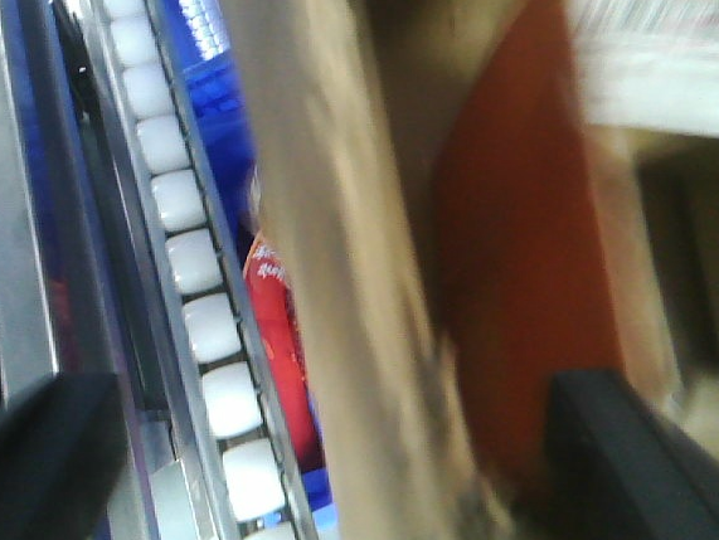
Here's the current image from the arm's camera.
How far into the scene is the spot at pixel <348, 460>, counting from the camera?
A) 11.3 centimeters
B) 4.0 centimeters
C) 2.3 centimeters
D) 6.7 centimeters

A)

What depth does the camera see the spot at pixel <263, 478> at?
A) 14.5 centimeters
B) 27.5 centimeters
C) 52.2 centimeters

B)

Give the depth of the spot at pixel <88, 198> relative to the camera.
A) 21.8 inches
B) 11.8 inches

B)

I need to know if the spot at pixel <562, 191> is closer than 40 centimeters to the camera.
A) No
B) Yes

B)

